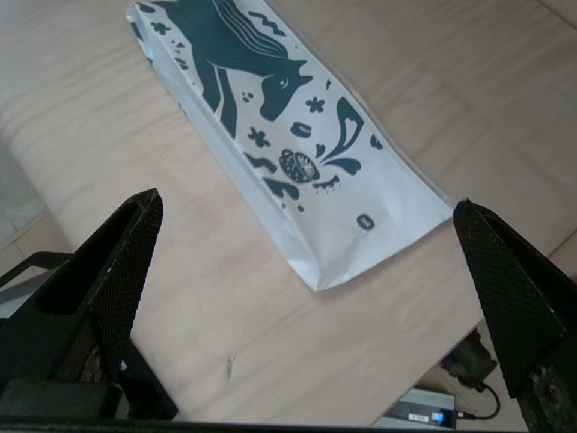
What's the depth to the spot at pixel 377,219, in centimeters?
20.8 centimeters from the camera.
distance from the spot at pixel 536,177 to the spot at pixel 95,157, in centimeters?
26.2 centimeters or so.
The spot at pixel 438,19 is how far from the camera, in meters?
It's 0.255 meters away.
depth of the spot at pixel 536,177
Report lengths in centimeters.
20.8 centimeters from the camera.
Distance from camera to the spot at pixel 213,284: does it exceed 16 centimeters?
yep
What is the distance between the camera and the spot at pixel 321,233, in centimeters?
Approximately 20.7 centimeters.
